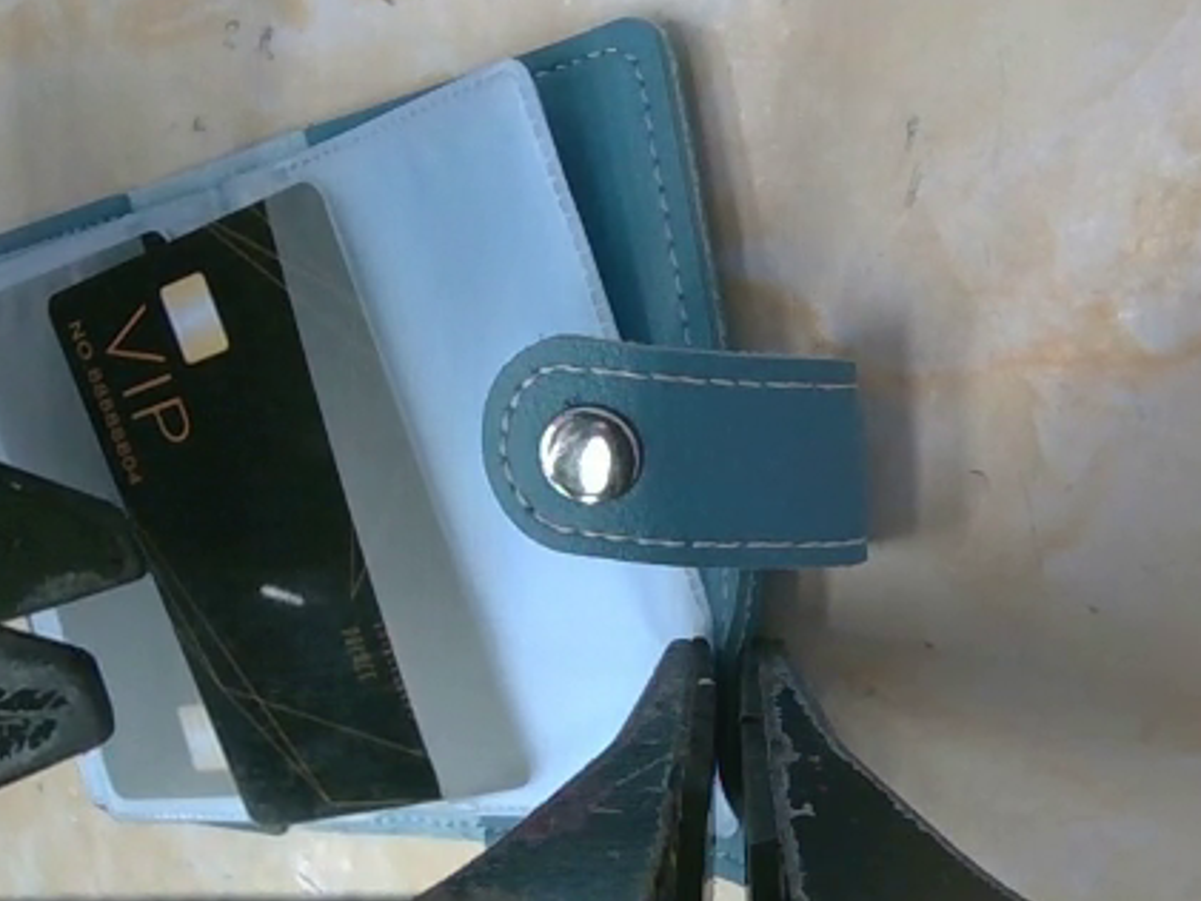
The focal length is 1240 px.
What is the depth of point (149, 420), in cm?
17.5
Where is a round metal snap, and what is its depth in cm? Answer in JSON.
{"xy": [589, 449], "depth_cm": 11.5}
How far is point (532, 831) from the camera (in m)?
0.088
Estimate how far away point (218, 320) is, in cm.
16.5
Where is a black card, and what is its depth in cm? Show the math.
Pixel: (178, 329)
Opposite edges: (152, 245), (324, 816)
Size in pixels = sqrt((324 - 152)**2 + (816 - 245)**2) = 596 px
True size ~ 8.5 cm
Distance = focal length * true size / size in pixels = 1240 * 8.5 / 596 = 17.7 cm
